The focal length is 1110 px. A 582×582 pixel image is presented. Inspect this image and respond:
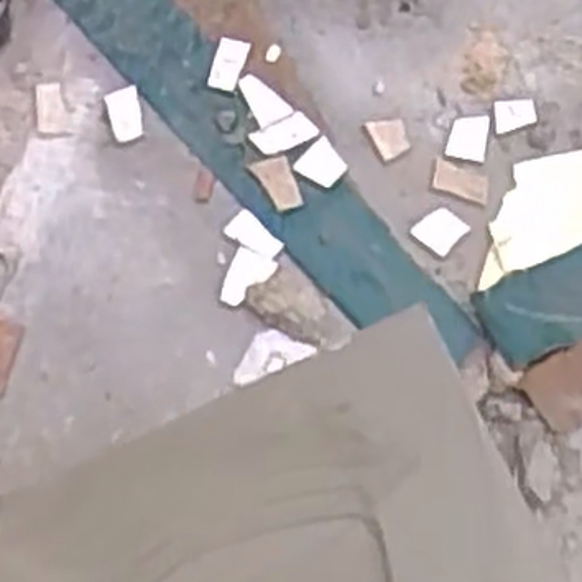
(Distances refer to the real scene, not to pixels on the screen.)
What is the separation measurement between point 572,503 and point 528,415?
8.2cm

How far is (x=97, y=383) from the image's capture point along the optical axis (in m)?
1.00

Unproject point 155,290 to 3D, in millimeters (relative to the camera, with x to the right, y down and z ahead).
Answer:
(-119, -2, 1023)

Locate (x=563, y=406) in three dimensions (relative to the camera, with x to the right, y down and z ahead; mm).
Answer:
(236, 101, 958)

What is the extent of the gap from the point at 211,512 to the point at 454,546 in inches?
4.76

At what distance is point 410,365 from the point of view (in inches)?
22.79

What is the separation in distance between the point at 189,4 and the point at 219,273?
293 millimetres

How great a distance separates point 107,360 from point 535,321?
375 millimetres

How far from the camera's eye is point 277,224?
1.03 metres

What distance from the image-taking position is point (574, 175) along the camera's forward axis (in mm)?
1034

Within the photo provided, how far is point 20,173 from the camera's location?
41.76 inches

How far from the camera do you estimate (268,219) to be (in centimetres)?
103.3

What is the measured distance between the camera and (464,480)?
1.843ft

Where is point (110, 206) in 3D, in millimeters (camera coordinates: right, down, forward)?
(-163, -79, 1045)

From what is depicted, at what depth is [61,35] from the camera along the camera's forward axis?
110.7 cm

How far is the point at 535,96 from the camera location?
41.84 inches
